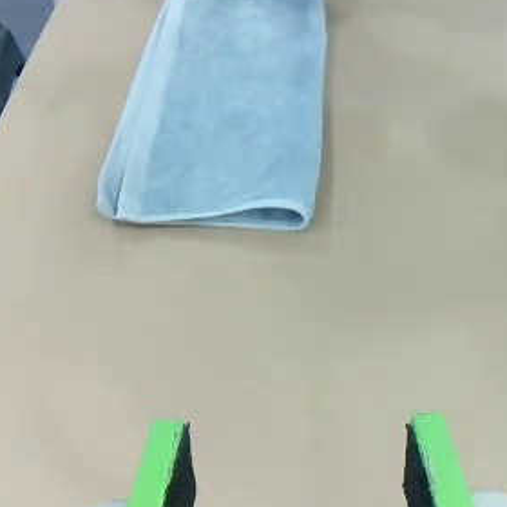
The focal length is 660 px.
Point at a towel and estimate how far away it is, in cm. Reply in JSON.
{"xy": [218, 133], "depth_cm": 56.3}
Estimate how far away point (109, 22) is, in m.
0.658
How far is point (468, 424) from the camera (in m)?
0.427
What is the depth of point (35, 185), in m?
0.529
